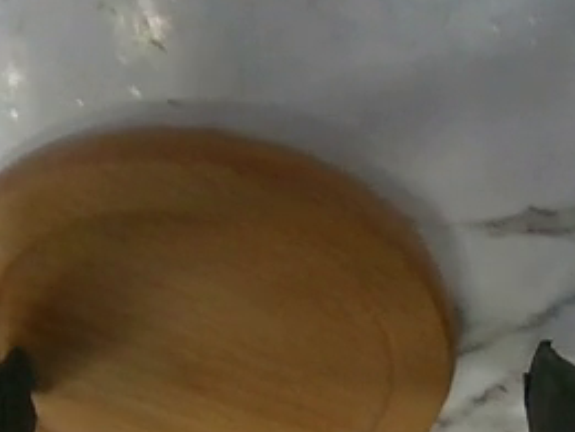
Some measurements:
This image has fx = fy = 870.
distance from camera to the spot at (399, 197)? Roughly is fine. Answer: 5 in
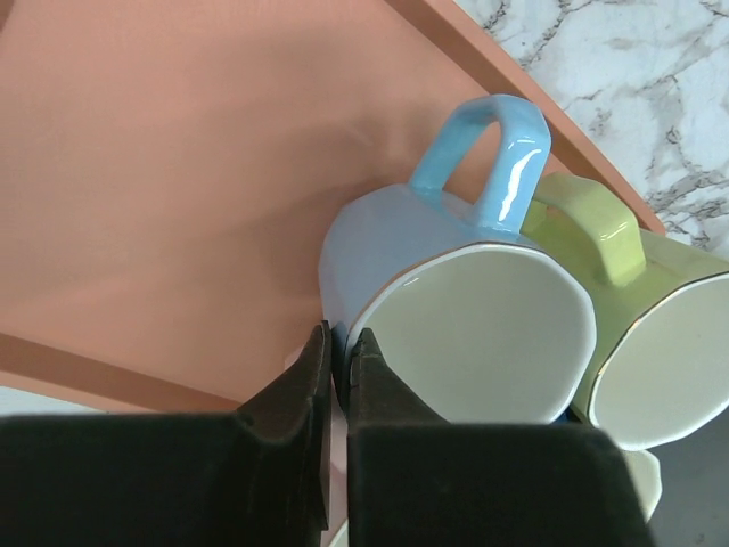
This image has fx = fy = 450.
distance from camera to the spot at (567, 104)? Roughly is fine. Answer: 10 in
